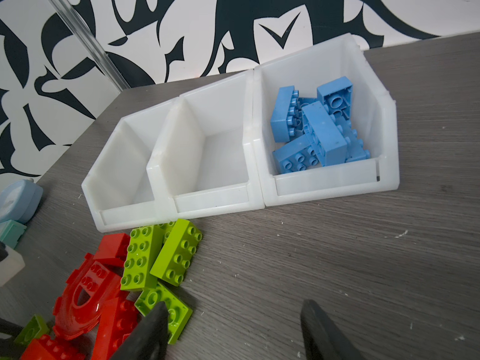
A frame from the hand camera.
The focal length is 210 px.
If the image is split into two equal columns numbered 0 and 1 from the right, which holds the blue brick seen at column 334, row 93, column 0 or column 1?
[A] column 1
[B] column 0
-> B
Annotating this image, I draw a line starting at the blue brick seen at column 334, row 93 and ending at the gripper. Does it head left or right?
[A] right
[B] left
-> B
Which way should the wrist camera pan, right or left, to push the lime brick seen at column 143, row 247 out of the image soonest?
[A] right
[B] left
-> A
